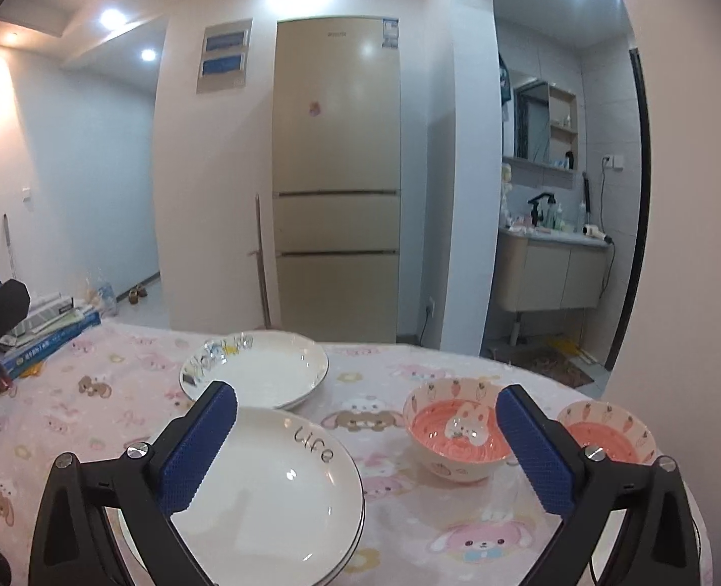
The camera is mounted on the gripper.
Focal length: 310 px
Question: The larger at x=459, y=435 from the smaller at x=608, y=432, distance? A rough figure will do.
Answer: ~17 centimeters.

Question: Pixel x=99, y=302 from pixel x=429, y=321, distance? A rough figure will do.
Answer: ~278 centimeters.

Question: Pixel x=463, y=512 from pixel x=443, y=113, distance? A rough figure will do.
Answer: ~157 centimeters.

